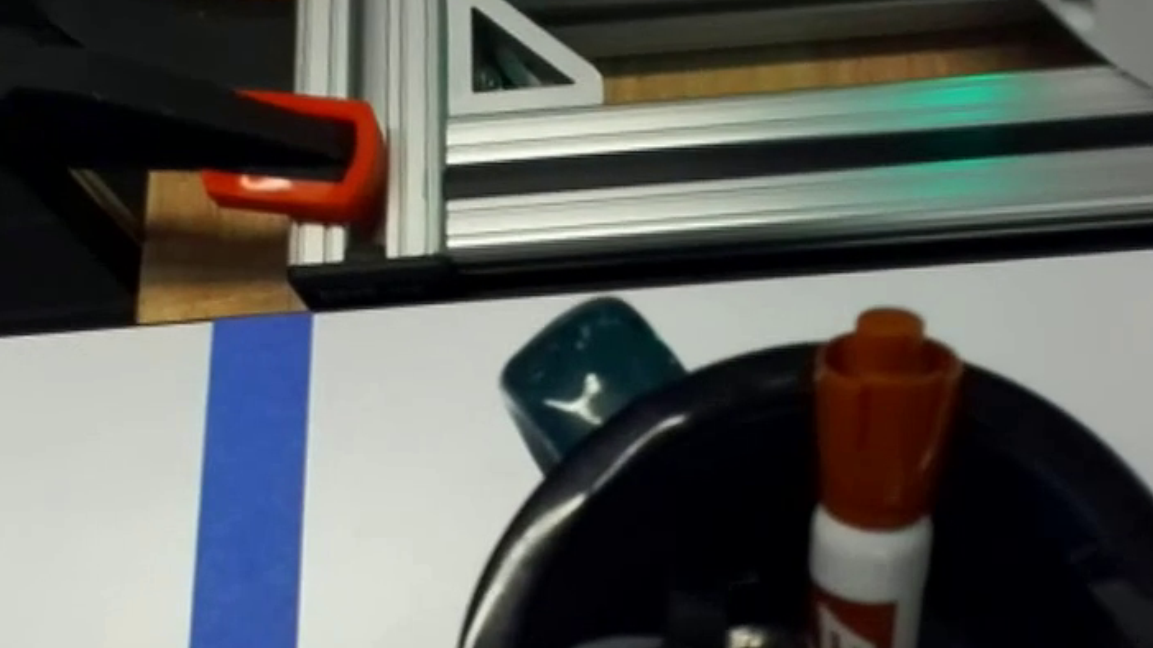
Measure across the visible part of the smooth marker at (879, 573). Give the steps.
True size ≈ 1.6 cm
Edges: (809, 564), (925, 580)
Size in the image = √((925 − 809)² + (580 − 564)²) = 117 px
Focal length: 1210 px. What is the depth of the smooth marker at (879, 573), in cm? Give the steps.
Depth = focal length × true size ÷ size in the image = 1210 × 1.6 ÷ 117 = 16.5 cm
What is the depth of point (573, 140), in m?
0.285
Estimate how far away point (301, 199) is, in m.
0.273
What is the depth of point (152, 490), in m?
0.269
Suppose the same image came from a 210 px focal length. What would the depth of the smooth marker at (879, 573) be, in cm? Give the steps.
Depth = focal length × true size ÷ size in the image = 210 × 1.6 ÷ 117 = 2.9 cm
